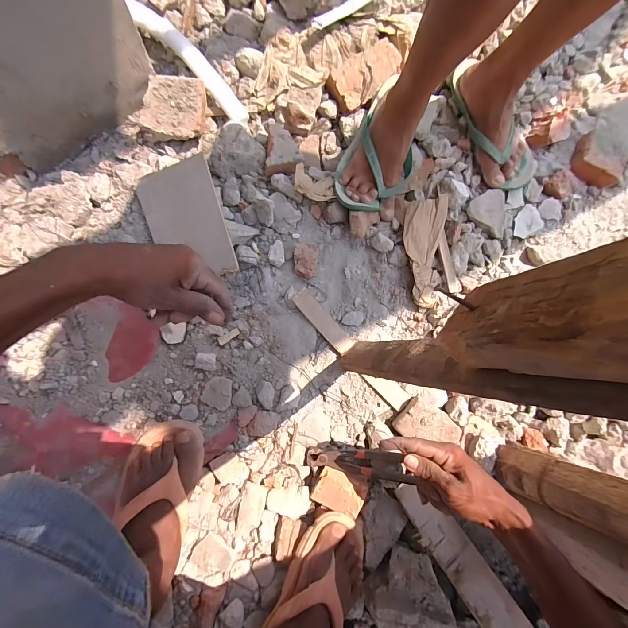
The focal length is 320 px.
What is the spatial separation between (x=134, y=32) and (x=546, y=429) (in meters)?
0.972

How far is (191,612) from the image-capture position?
0.489 m

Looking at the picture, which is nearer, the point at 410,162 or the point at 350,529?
the point at 350,529

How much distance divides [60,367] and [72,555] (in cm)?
47.7

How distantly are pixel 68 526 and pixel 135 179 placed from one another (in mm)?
566

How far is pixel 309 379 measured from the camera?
57.6 centimetres

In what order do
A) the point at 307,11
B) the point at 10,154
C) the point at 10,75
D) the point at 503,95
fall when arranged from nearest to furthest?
1. the point at 10,75
2. the point at 10,154
3. the point at 503,95
4. the point at 307,11

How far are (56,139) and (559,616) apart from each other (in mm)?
927

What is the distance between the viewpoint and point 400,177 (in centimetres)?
61.2

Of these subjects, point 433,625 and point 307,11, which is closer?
point 433,625

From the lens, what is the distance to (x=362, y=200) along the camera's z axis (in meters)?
0.590

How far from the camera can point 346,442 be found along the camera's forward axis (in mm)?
565

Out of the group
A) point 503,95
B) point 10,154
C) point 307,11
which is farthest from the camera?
point 307,11

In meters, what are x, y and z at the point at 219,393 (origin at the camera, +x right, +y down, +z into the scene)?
(-0.159, 0.134, 0.547)

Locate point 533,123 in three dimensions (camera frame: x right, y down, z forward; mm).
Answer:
(454, -392, 665)

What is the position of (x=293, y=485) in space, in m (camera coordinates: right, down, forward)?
(-0.034, 0.288, 0.541)

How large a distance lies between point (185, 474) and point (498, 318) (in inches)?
18.80

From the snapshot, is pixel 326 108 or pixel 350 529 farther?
pixel 326 108

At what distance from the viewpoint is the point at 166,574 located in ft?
1.359

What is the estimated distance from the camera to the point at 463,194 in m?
0.605

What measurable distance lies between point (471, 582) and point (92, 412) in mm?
662

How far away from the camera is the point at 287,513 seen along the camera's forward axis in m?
0.524

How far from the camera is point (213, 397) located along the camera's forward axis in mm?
547
